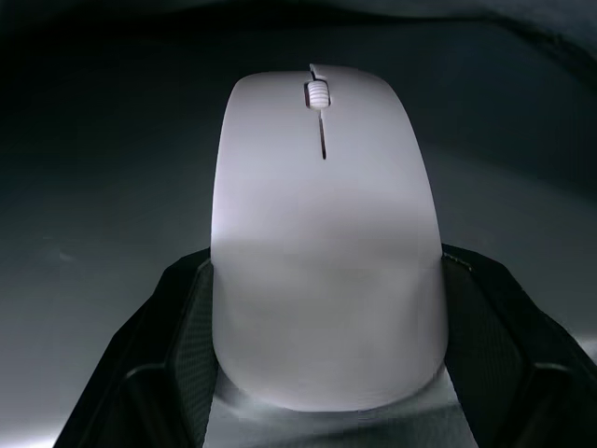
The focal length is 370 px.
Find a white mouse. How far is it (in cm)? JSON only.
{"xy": [330, 321], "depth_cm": 7.9}
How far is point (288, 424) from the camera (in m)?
0.09
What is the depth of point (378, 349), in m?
0.08
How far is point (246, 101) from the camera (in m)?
0.11
